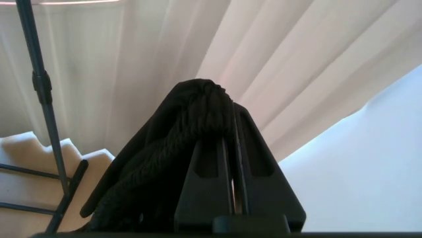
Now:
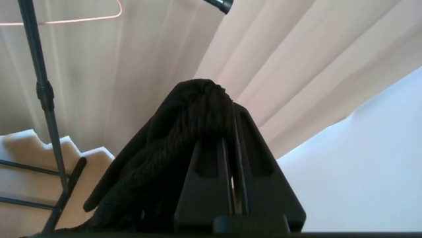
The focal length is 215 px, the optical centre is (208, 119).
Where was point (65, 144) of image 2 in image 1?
[66, 147]
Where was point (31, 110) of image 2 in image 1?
[30, 111]
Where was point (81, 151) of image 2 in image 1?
[82, 154]
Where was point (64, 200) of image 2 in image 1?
[65, 204]
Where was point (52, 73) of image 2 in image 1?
[51, 71]
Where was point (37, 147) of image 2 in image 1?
[36, 149]
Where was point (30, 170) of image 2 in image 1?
[30, 174]
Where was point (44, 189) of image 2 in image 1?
[44, 193]
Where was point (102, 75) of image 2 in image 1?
[103, 71]
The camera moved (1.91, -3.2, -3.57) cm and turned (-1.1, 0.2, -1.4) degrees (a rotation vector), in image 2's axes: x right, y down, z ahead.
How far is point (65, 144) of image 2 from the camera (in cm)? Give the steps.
Same point in image 1: (66, 147)
Lens distortion: small
With the camera's turn undone = (66, 147) rotated by (1.1, -0.2, 1.4) degrees = (65, 139)
Parallax in y = 139 - 144 = -5 px, too small to triangulate
Estimated depth ≈ 122.6 cm
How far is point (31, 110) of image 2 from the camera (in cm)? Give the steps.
Same point in image 1: (30, 111)
Lens distortion: small
With the camera's turn undone = (30, 111) rotated by (1.1, -0.2, 1.4) degrees = (29, 102)
Parallax in y = 102 - 110 = -8 px, too small to triangulate
Estimated depth ≈ 96.6 cm
